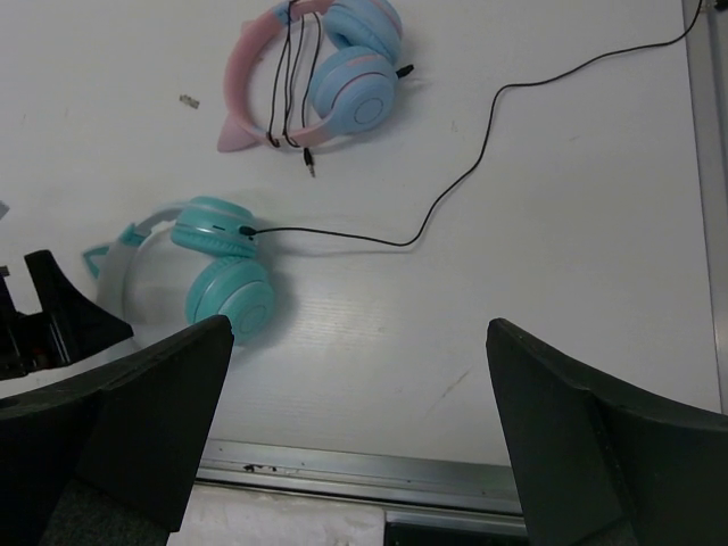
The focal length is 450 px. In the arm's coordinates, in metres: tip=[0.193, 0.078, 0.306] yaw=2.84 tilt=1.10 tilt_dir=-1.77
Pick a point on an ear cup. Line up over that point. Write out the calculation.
Ear cup: pixel (231, 289)
Going straight down, the gripper lands at: (428, 354)
Gap right in the picture ≈ -0.170 m
Gap up in the picture ≈ 0.054 m
Picture right, in the arm's axes = (cos(yaw), sin(yaw)) = (cos(2.84), sin(2.84)) = (-0.955, 0.297)
Picture up, in the arm's axes = (-sin(yaw), cos(yaw)) = (-0.297, -0.955)
Move = gap right × picture right + gap up × picture up = -0.170 × (-0.955, 0.297) + 0.054 × (-0.297, -0.955) = (0.146, -0.102) m
Target = tip + move = (0.193, 0.078) + (0.146, -0.102) = (0.339, -0.024) m
Distance to move = √(0.146² + (-0.102)²) = 0.178 m
Lined up to begin with (within 0.02 m)? 0.178 ≥ 0.02, so no
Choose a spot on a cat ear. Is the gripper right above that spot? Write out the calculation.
Cat ear: pixel (236, 139)
Going straight down, the gripper lands at: (428, 354)
Gap right in the picture ≈ -0.210 m
Gap up in the picture ≈ 0.237 m
Picture right, in the arm's axes = (cos(yaw), sin(yaw)) = (cos(2.84), sin(2.84)) = (-0.955, 0.297)
Picture up, in the arm's axes = (-sin(yaw), cos(yaw)) = (-0.297, -0.955)
Move = gap right × picture right + gap up × picture up = -0.210 × (-0.955, 0.297) + 0.237 × (-0.297, -0.955) = (0.130, -0.289) m
Target = tip + move = (0.193, 0.078) + (0.130, -0.289) = (0.323, -0.211) m
Distance to move = √(0.130² + (-0.289)²) = 0.317 m
Lined up (within 0.02 m)? 0.317 ≥ 0.02, so no
